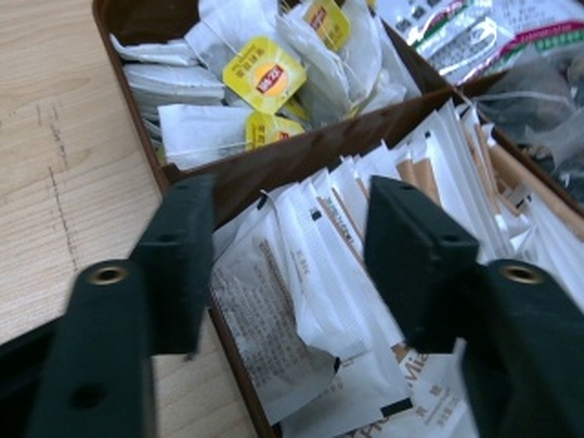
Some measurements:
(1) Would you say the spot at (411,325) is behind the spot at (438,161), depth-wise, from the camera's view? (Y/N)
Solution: N.
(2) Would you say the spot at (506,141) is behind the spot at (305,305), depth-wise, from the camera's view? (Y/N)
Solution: Y.
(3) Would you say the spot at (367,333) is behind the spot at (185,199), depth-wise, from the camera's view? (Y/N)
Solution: Y.
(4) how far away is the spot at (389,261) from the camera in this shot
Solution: 0.096 meters.
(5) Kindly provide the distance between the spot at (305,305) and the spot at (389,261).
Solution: 0.045 meters.
